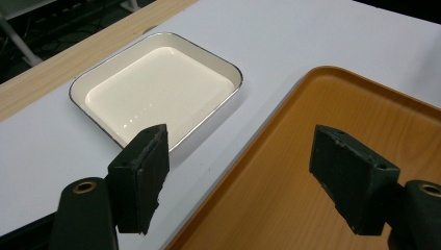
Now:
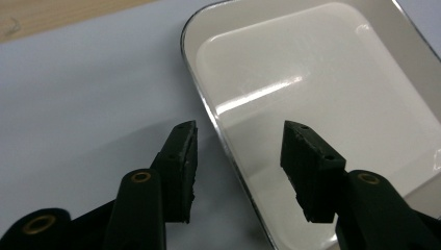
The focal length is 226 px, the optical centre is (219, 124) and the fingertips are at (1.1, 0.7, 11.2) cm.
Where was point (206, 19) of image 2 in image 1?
[82, 81]
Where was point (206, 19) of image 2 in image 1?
[82, 81]
